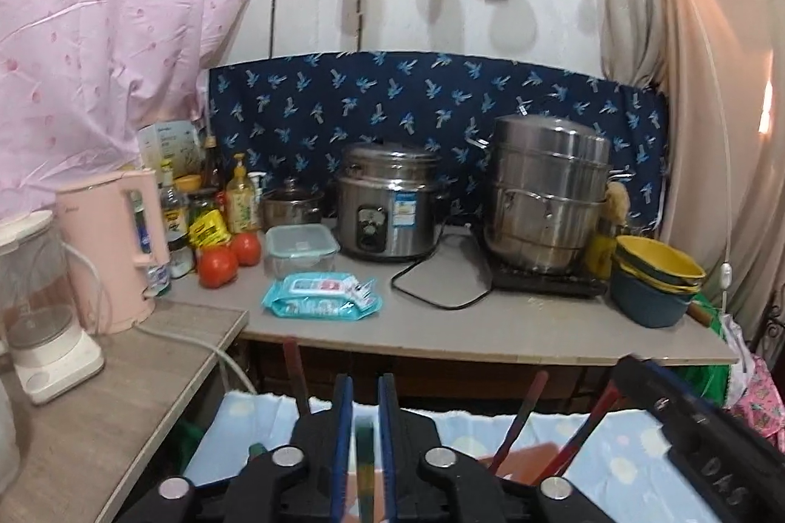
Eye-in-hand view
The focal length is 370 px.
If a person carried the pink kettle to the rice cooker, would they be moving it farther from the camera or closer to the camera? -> farther
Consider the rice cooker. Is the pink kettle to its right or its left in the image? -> left
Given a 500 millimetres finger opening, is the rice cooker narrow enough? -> yes
